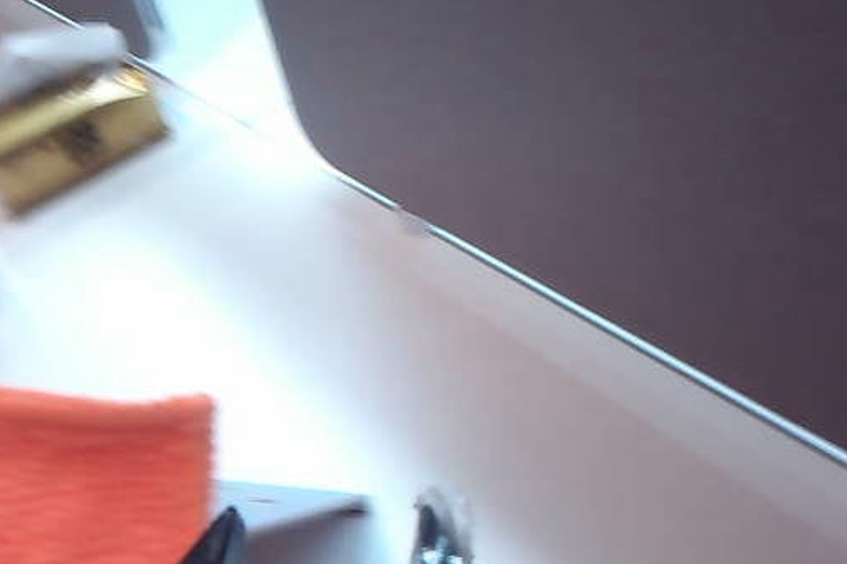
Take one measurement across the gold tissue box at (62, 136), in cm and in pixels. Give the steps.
Actual size ~ 6.9 cm
Edge pixels: (43, 89), (80, 178)
Size in pixels = sqrt((80 - 43)**2 + (178 - 89)**2) = 96 px
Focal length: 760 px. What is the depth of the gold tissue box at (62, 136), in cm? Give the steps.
Distance = focal length * actual size / size in pixels = 760 * 6.9 / 96 = 54.6 cm
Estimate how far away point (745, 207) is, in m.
0.28
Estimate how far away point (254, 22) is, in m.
0.76
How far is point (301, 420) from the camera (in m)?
0.39
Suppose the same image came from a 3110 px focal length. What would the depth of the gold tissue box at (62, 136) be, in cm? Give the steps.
Distance = focal length * actual size / size in pixels = 3110 * 6.9 / 96 = 223.5 cm
